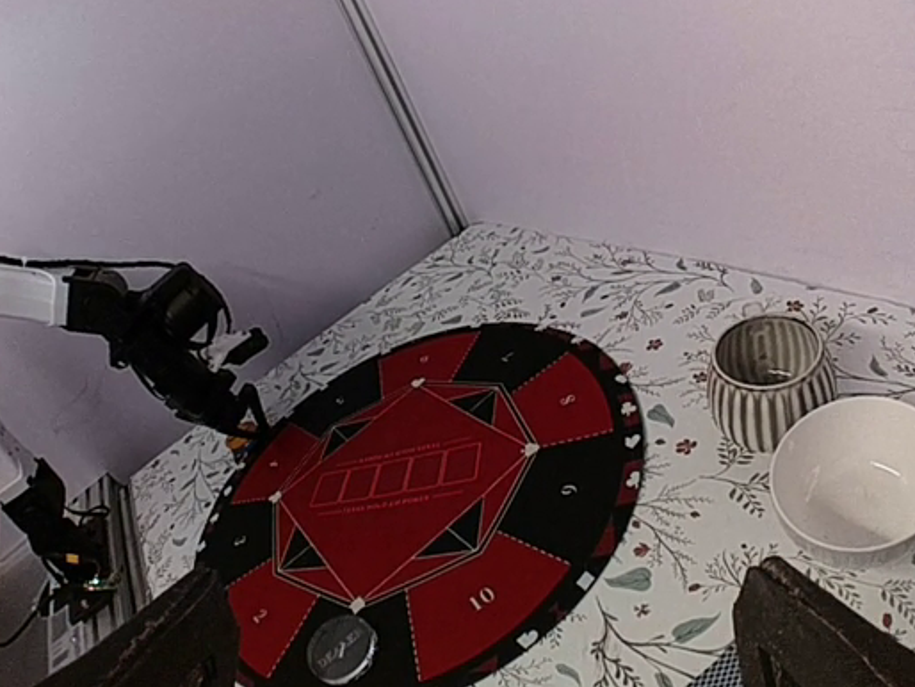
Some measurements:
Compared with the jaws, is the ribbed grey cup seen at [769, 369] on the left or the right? right
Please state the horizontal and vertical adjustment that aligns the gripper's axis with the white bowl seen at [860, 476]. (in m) right 0.248 m / down 0.159 m
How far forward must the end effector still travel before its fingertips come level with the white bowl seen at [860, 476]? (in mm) 185 mm
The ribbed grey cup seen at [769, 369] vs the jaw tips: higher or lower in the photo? higher
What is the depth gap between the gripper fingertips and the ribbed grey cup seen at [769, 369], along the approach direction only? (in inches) 12.3 in
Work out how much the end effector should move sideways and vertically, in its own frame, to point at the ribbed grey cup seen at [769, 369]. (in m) right 0.231 m / down 0.153 m
